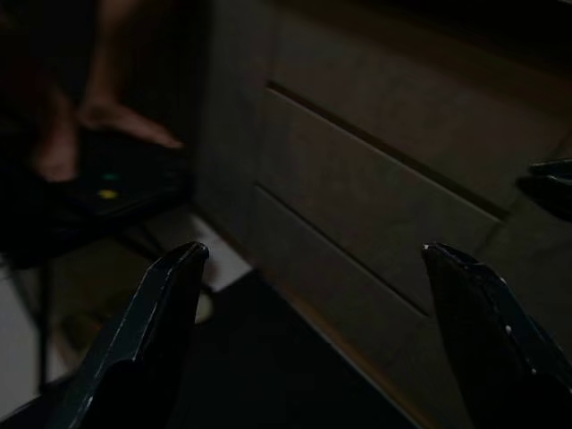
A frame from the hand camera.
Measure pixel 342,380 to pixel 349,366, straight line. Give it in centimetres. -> approx. 3.7 centimetres
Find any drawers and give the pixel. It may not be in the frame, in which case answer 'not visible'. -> 374,197
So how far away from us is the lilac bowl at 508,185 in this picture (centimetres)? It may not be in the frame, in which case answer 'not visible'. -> not visible
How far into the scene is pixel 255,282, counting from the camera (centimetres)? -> approx. 98.6 centimetres
